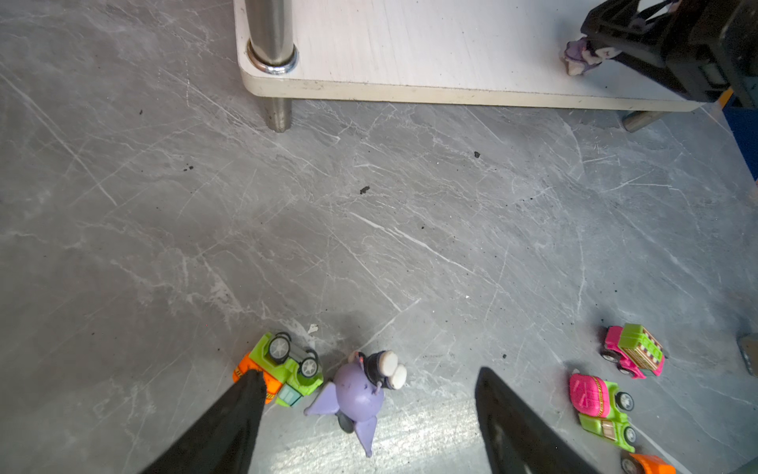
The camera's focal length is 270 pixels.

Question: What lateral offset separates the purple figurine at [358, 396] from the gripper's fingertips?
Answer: Left: 0.2 in.

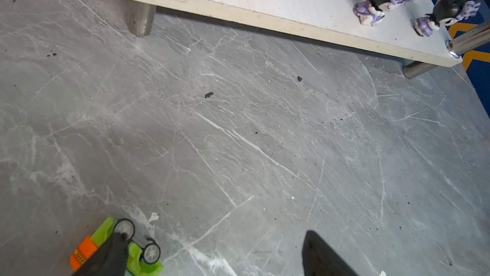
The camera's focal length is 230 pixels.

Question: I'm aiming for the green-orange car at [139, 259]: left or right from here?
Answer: Left.

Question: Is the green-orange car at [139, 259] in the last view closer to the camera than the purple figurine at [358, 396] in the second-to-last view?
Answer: Yes.

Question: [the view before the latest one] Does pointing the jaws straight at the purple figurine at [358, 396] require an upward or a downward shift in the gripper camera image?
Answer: Down.

